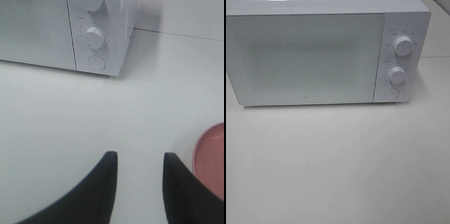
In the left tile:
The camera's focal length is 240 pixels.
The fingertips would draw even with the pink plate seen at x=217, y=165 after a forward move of 22.6 cm.
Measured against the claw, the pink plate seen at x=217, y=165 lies right.
